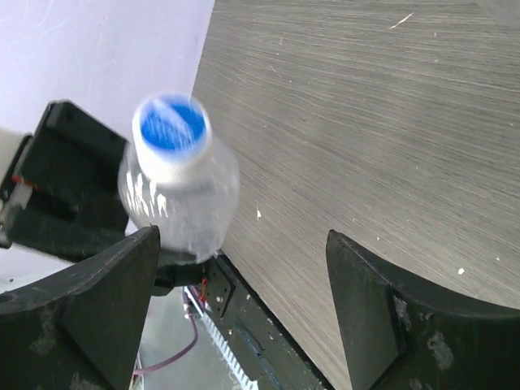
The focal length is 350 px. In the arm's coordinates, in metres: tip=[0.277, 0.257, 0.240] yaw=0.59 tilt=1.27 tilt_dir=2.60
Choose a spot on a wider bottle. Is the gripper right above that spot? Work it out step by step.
Wider bottle: at (180, 166)
Spot straight below the gripper: (472, 244)
Offset right in the image ≈ -0.003 m
Offset up in the image ≈ 0.027 m
Image right, in the arm's axes = (cos(yaw), sin(yaw)) = (cos(0.59), sin(0.59)) = (0.831, 0.556)
Image up, in the arm's axes = (-sin(yaw), cos(yaw)) = (-0.556, 0.831)
Move = offset right × image right + offset up × image up = -0.003 × (0.831, 0.556) + 0.027 × (-0.556, 0.831) = (-0.018, 0.021) m
Target = tip + move = (0.277, 0.257) + (-0.018, 0.021) = (0.259, 0.278) m
Length of the move = √((-0.018)² + 0.021²) = 0.028 m
Lined up (within 0.02 m)? 0.028 ≥ 0.02, so no
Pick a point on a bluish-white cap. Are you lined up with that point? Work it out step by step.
Bluish-white cap: at (171, 125)
Spot straight below the gripper: (472, 244)
Offset right in the image ≈ 0.000 m
Offset up in the image ≈ 0.042 m
Image right, in the arm's axes = (cos(yaw), sin(yaw)) = (cos(0.59), sin(0.59)) = (0.831, 0.556)
Image up, in the arm's axes = (-sin(yaw), cos(yaw)) = (-0.556, 0.831)
Move = offset right × image right + offset up × image up = 0.000 × (0.831, 0.556) + 0.042 × (-0.556, 0.831) = (-0.023, 0.035) m
Target = tip + move = (0.277, 0.257) + (-0.023, 0.035) = (0.254, 0.292) m
Length of the move = √((-0.023)² + 0.035²) = 0.042 m
Lined up (within 0.02 m)? 0.042 ≥ 0.02, so no
